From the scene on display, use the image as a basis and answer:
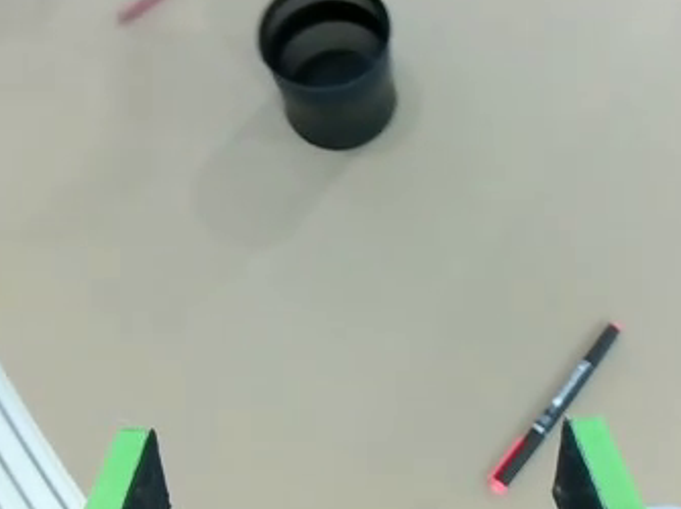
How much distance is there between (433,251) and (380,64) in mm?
135

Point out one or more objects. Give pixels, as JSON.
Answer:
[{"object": "pink-red pen", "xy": [557, 410]}]

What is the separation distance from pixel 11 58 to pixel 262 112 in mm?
234

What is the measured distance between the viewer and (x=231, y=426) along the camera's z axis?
0.48 meters

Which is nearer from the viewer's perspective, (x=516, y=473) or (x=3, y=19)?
(x=516, y=473)

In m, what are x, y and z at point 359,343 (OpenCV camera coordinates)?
(0.013, 0.059, 0.490)

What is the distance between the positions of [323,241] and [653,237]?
0.756ft

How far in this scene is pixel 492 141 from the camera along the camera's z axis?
1.684ft

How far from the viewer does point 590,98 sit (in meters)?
0.51

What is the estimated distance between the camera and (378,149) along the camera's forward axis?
1.708ft

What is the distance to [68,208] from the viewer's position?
0.54 metres

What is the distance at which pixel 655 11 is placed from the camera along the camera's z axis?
20.65 inches

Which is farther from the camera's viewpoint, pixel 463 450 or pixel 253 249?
pixel 253 249

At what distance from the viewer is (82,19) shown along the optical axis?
57.4 cm

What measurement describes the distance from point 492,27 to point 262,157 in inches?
7.83

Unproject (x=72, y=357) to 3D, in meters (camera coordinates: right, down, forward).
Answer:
(-0.193, 0.075, 0.508)

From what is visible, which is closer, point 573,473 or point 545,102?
point 573,473

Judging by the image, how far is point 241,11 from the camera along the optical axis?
558 millimetres
